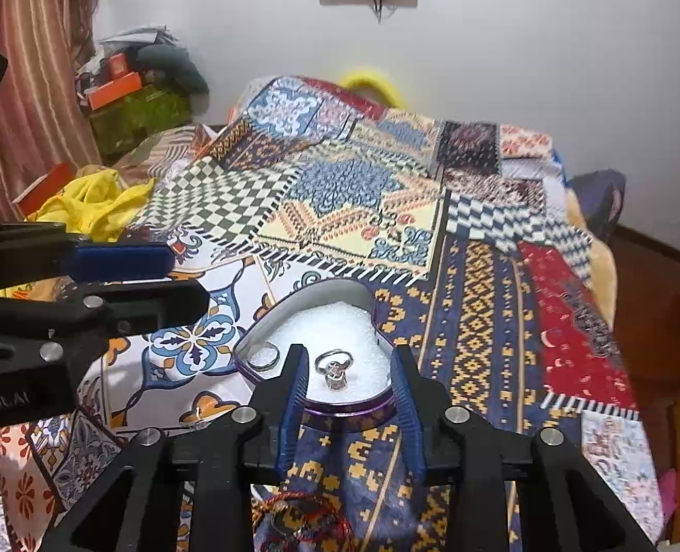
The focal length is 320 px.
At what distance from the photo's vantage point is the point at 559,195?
1.610 ft

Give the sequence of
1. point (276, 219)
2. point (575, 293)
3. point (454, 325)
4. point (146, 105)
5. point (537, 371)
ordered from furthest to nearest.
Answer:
point (146, 105) → point (276, 219) → point (575, 293) → point (454, 325) → point (537, 371)

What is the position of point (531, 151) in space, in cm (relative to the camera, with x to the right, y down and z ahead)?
(39.7, -26.0, 54.0)

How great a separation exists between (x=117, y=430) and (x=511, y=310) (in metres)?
0.293

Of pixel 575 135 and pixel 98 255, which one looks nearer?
pixel 98 255

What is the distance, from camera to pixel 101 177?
0.557m

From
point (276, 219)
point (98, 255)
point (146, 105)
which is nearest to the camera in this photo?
point (98, 255)

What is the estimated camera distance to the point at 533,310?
8.73 inches

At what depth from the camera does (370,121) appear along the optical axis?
25.11 inches

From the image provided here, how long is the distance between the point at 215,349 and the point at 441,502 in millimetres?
183

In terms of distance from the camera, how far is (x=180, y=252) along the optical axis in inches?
10.89

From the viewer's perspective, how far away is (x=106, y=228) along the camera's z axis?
0.477m

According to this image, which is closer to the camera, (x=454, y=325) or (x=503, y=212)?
(x=454, y=325)

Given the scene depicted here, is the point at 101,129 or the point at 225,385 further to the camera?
the point at 101,129

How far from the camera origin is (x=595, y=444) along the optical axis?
13.9 cm

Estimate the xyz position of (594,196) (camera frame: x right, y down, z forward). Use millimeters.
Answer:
(1037, -326, 965)

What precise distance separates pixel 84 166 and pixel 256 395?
6.605ft

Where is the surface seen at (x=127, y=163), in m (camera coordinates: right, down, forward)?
(-0.802, -0.425, 0.955)

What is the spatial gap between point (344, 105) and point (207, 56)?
1.257m

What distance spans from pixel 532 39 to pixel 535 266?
1.217 m

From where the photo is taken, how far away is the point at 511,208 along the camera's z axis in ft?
1.168

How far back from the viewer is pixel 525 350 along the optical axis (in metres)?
0.197

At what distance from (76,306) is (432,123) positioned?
2.578ft
